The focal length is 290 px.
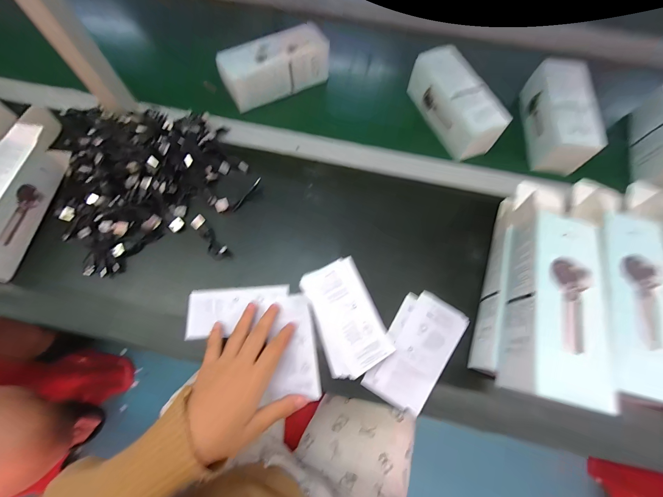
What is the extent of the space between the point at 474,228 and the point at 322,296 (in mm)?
234

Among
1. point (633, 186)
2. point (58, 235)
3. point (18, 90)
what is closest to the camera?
point (633, 186)

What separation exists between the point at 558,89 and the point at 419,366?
1.449 ft

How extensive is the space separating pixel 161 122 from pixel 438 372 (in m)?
0.48

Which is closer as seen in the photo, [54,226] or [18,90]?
[54,226]

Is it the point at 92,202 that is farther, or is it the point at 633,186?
the point at 92,202

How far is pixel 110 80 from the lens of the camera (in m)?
0.42

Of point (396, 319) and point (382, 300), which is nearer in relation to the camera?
point (396, 319)

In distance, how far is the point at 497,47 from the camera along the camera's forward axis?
573mm

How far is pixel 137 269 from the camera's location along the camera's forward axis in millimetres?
373

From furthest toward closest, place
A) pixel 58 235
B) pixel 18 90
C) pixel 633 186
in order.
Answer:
pixel 18 90 > pixel 58 235 > pixel 633 186

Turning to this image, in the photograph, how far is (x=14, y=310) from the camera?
14.07 inches

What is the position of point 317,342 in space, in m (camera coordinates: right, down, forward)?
(-0.017, 0.109, 0.337)

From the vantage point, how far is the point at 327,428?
1.555ft

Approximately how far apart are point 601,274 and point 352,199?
0.28 m

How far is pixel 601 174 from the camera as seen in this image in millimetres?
456

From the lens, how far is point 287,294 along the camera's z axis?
366 millimetres

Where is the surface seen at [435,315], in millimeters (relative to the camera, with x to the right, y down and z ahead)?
(128, 82, 356)

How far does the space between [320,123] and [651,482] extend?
3.988ft

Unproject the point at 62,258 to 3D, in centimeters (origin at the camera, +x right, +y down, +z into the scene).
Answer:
(-34.8, 1.3, 37.3)

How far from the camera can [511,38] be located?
22.01 inches

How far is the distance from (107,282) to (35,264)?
0.345 feet

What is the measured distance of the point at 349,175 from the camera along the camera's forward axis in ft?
1.34
